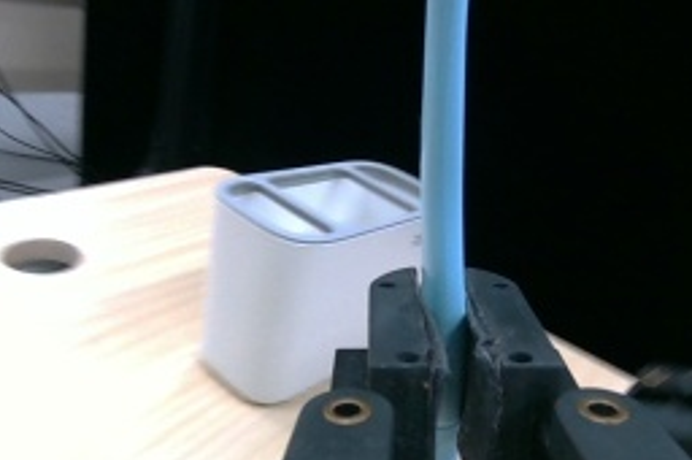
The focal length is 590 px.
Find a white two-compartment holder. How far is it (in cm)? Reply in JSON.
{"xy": [317, 228], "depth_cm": 30.7}
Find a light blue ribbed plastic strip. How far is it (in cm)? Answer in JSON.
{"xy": [450, 90], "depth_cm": 8.3}
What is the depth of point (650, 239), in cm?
90.4
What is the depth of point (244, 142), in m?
1.36
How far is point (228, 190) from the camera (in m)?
0.31
